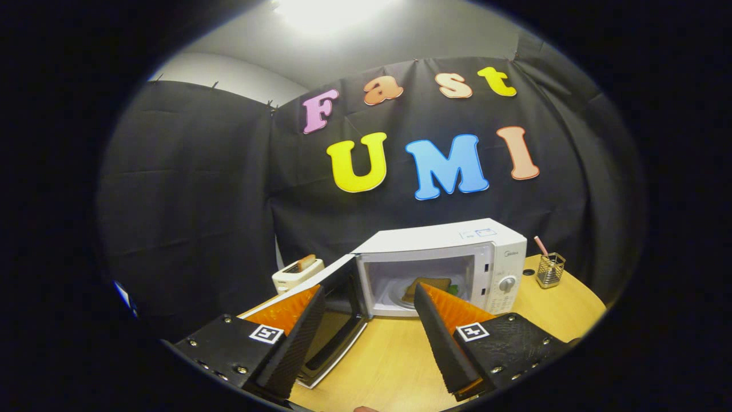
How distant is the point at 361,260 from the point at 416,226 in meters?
0.44

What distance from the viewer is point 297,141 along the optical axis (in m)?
0.98

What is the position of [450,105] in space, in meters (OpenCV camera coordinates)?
(0.376, -0.588, 0.693)

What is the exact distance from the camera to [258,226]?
935mm

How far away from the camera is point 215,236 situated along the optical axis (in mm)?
676

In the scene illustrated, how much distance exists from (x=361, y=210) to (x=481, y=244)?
611mm

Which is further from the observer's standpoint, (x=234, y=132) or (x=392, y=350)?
(x=234, y=132)

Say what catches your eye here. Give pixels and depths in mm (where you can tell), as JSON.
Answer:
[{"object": "mesh cup", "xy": [549, 270]}, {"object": "white microwave", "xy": [457, 257]}, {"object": "white toaster", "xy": [296, 272], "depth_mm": 544}]

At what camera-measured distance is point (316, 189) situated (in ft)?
3.10

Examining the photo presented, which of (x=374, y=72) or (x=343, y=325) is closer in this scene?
(x=343, y=325)

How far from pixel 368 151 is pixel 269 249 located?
2.763 ft

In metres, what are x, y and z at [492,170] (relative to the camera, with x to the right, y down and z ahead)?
(0.518, -0.213, 0.666)

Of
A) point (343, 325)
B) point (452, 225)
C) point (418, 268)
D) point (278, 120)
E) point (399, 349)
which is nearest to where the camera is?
point (399, 349)

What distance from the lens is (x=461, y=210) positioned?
0.73 meters

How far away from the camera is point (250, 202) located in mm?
898

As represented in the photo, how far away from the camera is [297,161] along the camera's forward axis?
976 millimetres

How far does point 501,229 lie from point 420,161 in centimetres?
49.9

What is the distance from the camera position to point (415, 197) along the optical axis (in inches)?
30.99
